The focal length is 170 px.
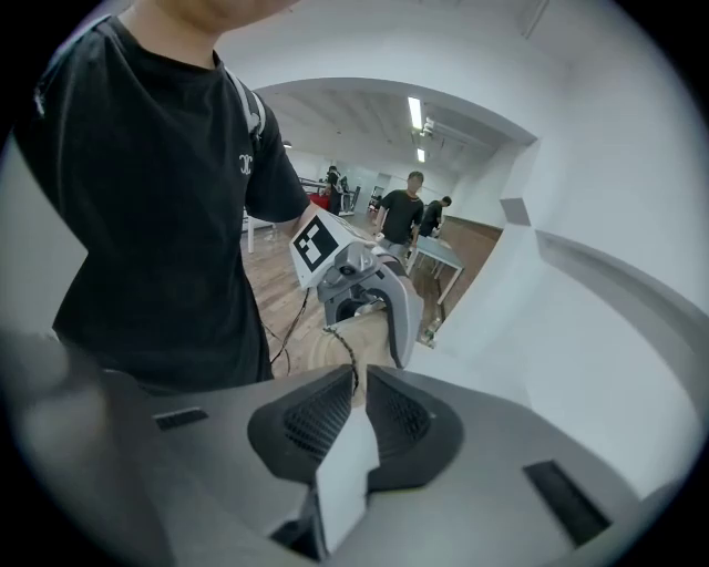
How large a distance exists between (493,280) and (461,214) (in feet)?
9.232

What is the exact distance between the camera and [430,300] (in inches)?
111.55

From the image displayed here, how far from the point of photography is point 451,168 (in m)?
4.637

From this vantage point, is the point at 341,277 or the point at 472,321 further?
the point at 472,321

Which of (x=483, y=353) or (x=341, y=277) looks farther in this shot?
(x=483, y=353)

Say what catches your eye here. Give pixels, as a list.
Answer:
- zip pull cord [348,348]

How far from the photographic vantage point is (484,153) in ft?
7.552

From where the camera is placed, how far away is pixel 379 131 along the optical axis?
4.400 m

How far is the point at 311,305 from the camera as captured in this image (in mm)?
1824

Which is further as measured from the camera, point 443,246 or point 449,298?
point 443,246

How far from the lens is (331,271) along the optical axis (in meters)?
0.202

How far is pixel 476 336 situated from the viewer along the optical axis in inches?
47.90

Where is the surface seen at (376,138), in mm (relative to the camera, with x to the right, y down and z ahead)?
(654, -4974, 4666)

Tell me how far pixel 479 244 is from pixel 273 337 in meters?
2.851

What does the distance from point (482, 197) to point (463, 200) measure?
4.395 ft

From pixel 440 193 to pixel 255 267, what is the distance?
616.4 centimetres

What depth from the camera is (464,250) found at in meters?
2.594

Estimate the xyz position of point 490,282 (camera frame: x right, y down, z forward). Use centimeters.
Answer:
(108.7, -0.3, 115.3)
